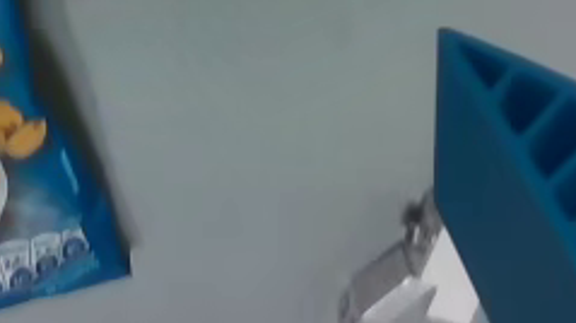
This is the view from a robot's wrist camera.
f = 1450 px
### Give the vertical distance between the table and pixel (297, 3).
Relative to the table, the height of pixel (297, 3) is 0.0 in.

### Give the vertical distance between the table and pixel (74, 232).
Measured up from the table, pixel (74, 232) is at 0.8 in.

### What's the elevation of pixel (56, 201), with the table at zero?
Measured up from the table, pixel (56, 201) is at 0.9 in.

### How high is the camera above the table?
The lens's height over the table is 15.8 in.

